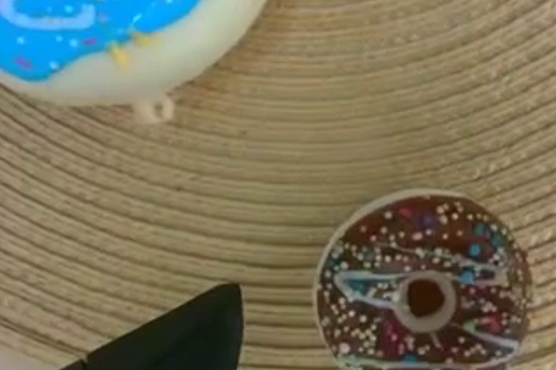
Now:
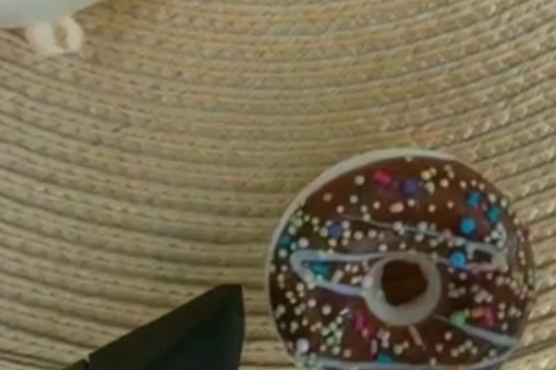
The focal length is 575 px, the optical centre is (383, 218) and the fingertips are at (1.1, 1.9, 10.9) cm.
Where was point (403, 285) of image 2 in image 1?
[425, 299]
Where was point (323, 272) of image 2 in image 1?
[360, 288]
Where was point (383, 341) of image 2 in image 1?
[408, 344]
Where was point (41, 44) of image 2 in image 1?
[144, 116]
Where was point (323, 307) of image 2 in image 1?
[361, 317]
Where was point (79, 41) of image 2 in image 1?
[171, 111]
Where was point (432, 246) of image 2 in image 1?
[446, 266]
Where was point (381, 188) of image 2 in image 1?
[405, 221]
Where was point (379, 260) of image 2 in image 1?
[405, 279]
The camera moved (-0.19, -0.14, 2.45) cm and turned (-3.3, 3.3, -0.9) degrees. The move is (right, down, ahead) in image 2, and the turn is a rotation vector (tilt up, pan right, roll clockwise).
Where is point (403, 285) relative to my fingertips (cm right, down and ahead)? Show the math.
In image 1: (425, 299)
Lens distortion: small
Without the rotation = (425, 299) rotated by (3.3, -3.3, 0.9) degrees = (391, 266)
Disparity in y = 266 - 285 = -19 px
Pixels from centre = 266 - 218 = 48 px
Depth = (focal length * move down - pixels from centre * move ahead) / disparity = (575 * (-0.14) - 48 * 2.45) / (-19) = (-80.5 - 117.6) / (-19) = -198.1 / (-19) = 10.4 cm
Right of the camera = (x - centre x) * depth / focal length = (403 - 383) * 10.4 / 575 = 0.4 cm
Down from the camera = (y - centre y) * depth / focal length = (285 - 218) * 10.4 / 575 = 1.2 cm
From the fingertips = (right, down, depth) - fingertips = (0.4, 1.2, 10.4) - (1.1, 1.9, 10.9) = (-0.7, -0.7, -0.5) cm
Between the fingers? yes
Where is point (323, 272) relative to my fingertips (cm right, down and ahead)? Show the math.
In image 1: (360, 288)
Lens distortion: small
Without the rotation = (360, 288) rotated by (3.3, -3.3, 0.9) degrees = (326, 254)
Disparity in y = 254 - 272 = -18 px
Pixels from centre = 254 - 218 = 36 px
Depth = (focal length * move down - pixels from centre * move ahead) / disparity = (575 * (-0.14) - 36 * 2.45) / (-18) = (-80.5 - 88.2) / (-18) = -168.7 / (-18) = 9.4 cm
Right of the camera = (x - centre x) * depth / focal length = (323 - 383) * 9.4 / 575 = -1.0 cm
Down from the camera = (y - centre y) * depth / focal length = (272 - 218) * 9.4 / 575 = 0.9 cm
From the fingertips = (right, down, depth) - fingertips = (-1.0, 0.9, 9.4) - (1.1, 1.9, 10.9) = (-2.1, -1.0, -1.5) cm
Between the fingers? maybe
